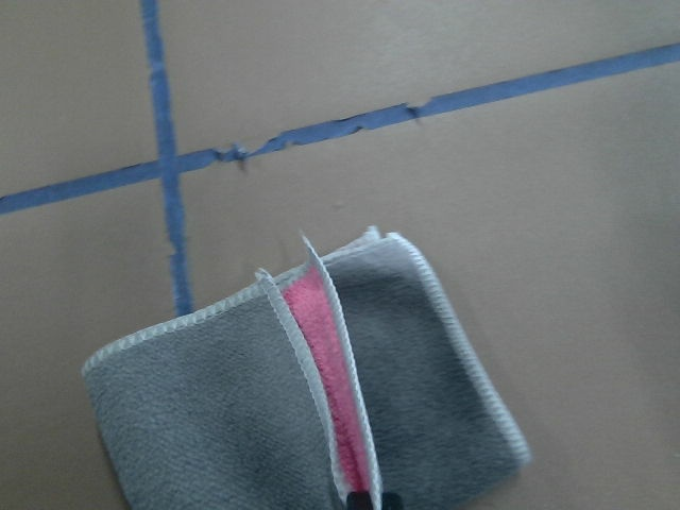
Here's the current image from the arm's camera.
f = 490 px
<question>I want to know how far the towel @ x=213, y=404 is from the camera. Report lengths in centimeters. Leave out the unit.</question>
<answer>21.2</answer>
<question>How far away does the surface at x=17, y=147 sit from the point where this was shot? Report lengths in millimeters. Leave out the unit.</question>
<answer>265</answer>
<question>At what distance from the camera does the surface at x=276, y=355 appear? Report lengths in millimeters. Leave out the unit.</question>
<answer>216</answer>
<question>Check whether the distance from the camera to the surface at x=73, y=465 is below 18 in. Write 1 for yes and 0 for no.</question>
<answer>1</answer>
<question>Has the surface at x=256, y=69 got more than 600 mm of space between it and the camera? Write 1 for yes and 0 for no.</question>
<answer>0</answer>
